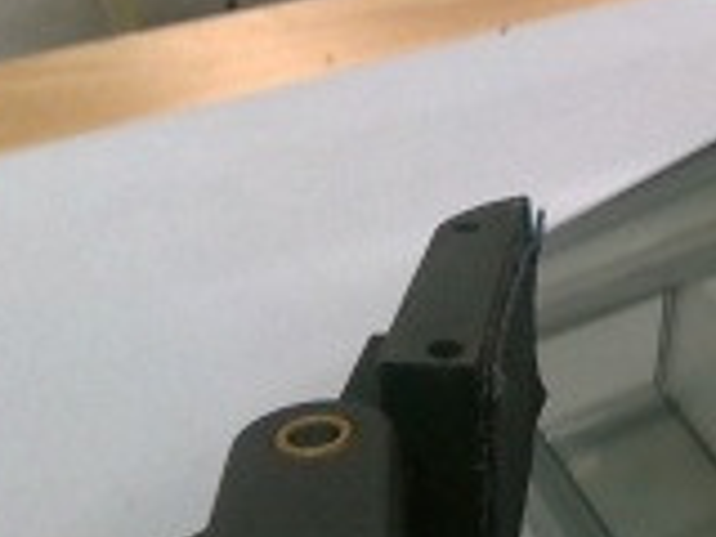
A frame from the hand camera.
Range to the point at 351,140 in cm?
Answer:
32.6 centimetres
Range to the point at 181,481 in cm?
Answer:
23.2 centimetres
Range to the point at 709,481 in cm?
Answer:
20.8 centimetres
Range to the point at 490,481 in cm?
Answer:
7.9 centimetres
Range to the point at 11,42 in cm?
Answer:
190.3 centimetres
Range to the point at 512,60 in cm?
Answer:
35.7 centimetres
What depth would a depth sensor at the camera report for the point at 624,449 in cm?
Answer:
21.9 centimetres
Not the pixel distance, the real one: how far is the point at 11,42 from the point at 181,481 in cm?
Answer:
181.6 centimetres
